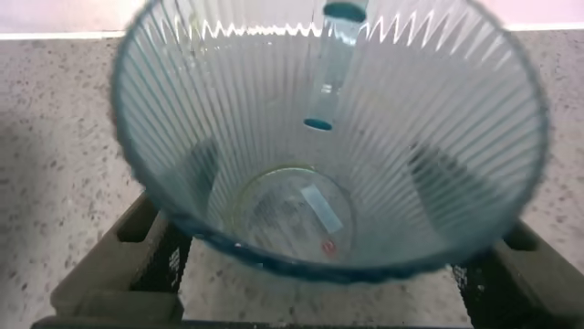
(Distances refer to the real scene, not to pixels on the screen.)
- So how far is pixel (350,201) from pixel (298,142)?
- ~4.3 centimetres
- Taking pixel (350,201) as the reference, how far behind it is pixel (102,65) in depth?
- ~3.5 centimetres
- Is pixel (286,313) out past 9 centimetres from the camera?
- yes
- Pixel (519,292) and pixel (298,142): how much farther off is the second one?
- ~9.6 centimetres
- Give the depth of pixel (71,302) relative to the camera.
- ~6.0 centimetres
- Tell me how far it is between pixel (519,292) and pixel (107,300).
- ~9.2 centimetres
- Less than 3 centimetres between the lens and pixel (107,300)?
- no
